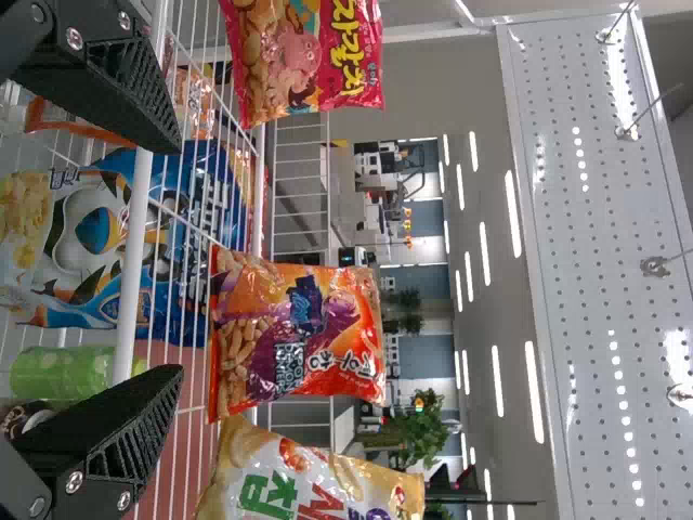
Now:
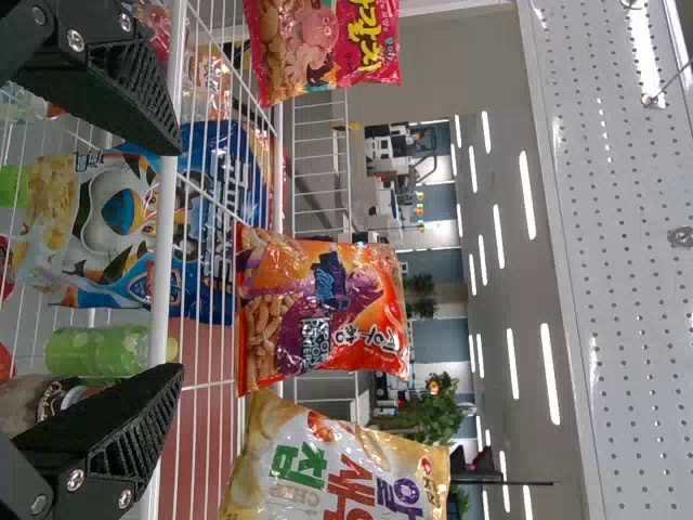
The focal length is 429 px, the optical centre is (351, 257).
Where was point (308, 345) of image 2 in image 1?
[281, 370]
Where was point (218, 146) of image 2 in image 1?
[195, 167]
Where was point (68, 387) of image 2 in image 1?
[31, 412]
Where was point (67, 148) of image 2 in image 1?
[44, 164]
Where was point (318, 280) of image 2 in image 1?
[294, 304]
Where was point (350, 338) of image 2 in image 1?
[325, 363]
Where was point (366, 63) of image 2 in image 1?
[348, 87]
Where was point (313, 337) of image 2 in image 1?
[287, 362]
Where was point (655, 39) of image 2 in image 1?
[628, 73]
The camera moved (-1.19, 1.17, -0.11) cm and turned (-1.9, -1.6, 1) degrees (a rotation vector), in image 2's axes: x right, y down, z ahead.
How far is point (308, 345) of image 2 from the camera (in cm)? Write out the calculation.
Same point in image 1: (281, 370)
Lens distortion: small
Without the rotation = (281, 370) rotated by (1.9, 1.6, -1) degrees = (296, 356)
Shift in x = 296 - 308 = -12 px
Pixels from centre = 296 - 351 = -55 px
Depth = (focal length * move right - pixels from centre * move ahead) / shift = (429 * (-1.19) - (-55) * (-0.11)) / (-12) = (-510.51 - 6.05) / (-12) = -516.56 / (-12) = 43.0 cm
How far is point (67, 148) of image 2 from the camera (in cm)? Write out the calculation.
Same point in image 1: (44, 164)
Lens distortion: small
Without the rotation = (44, 164) rotated by (1.9, 1.6, -1) degrees = (58, 156)
Shift in x = 58 - 67 = -9 px, too small to triangulate
Depth: about 59.5 cm
